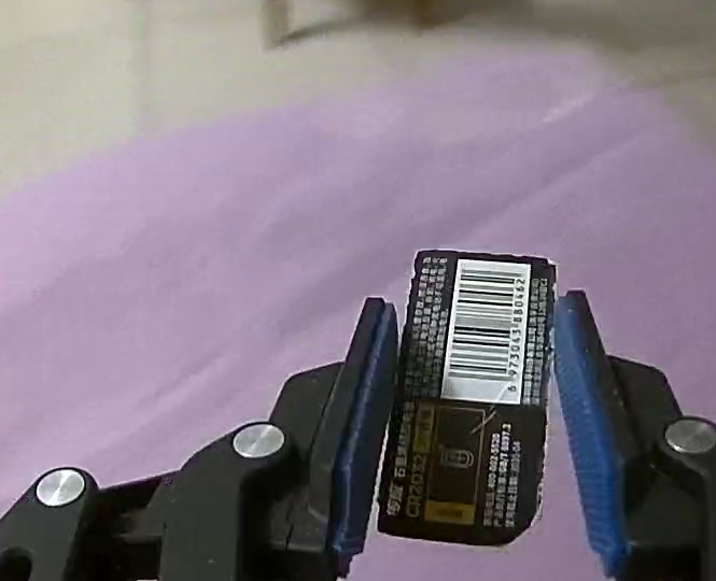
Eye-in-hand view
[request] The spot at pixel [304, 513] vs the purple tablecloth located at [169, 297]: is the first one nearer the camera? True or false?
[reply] True
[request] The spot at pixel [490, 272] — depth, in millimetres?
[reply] 126 millimetres
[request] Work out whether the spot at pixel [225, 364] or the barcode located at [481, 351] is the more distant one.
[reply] The spot at pixel [225, 364]
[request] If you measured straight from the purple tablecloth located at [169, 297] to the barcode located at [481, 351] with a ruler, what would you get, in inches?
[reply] 6.0 inches
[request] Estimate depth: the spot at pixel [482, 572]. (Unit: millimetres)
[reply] 181 millimetres
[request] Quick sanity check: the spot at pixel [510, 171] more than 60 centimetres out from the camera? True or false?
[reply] False
